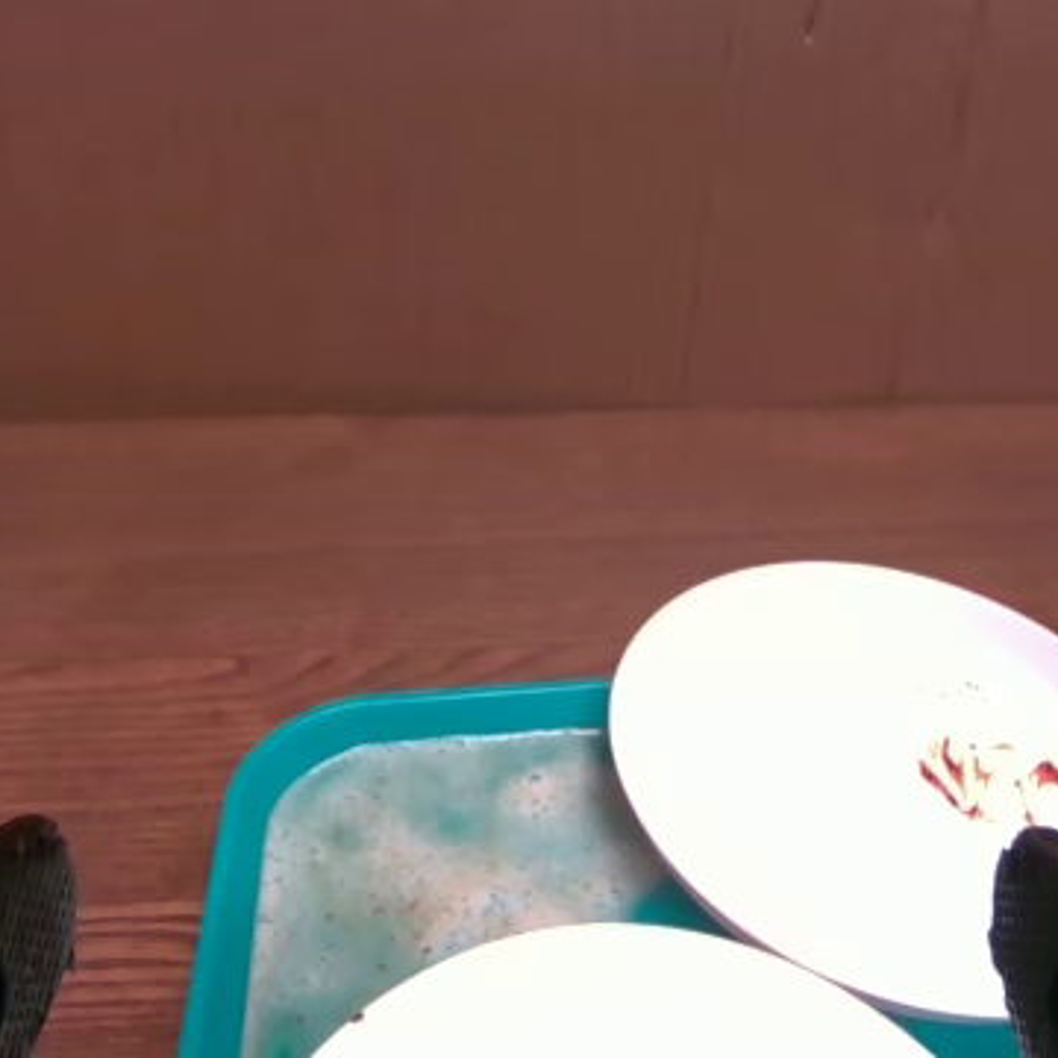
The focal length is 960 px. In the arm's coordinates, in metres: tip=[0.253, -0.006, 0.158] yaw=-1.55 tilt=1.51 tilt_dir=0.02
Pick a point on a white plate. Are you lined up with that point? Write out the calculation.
White plate: at (574, 988)
Going straight down, the gripper lands: below the image
Error right in the image ≈ 0.012 m
Error up in the image ≈ 0.066 m
Image right, in the arm's axes = (cos(yaw), sin(yaw)) = (cos(-1.55), sin(-1.55)) = (0.021, -1.000)
Image up, in the arm's axes = (-sin(yaw), cos(yaw)) = (1.000, 0.021)
Move = error right × image right + error up × image up = 0.012 × (0.021, -1.000) + 0.066 × (1.000, 0.021) = (0.066, -0.011) m
New position = tip + move = (0.253, -0.006) + (0.066, -0.011) = (0.319, -0.017) m
Distance to move = √(0.066² + (-0.011)²) = 0.067 m
Lined up (within 0.02 m)? 0.067 ≥ 0.02, so no
